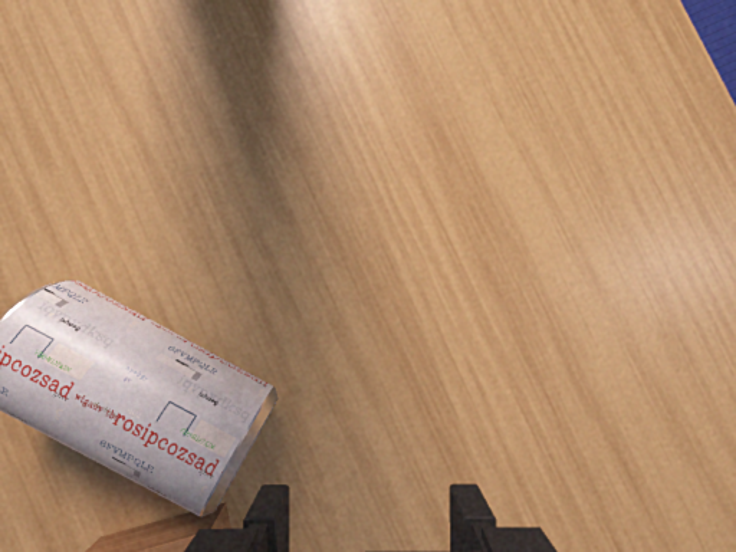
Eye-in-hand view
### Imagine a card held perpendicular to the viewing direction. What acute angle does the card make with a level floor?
7°

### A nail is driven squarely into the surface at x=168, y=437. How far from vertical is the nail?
3°

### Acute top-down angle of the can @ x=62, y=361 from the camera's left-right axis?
29°

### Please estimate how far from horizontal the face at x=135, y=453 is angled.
20°

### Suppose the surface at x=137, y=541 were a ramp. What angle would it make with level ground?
90°

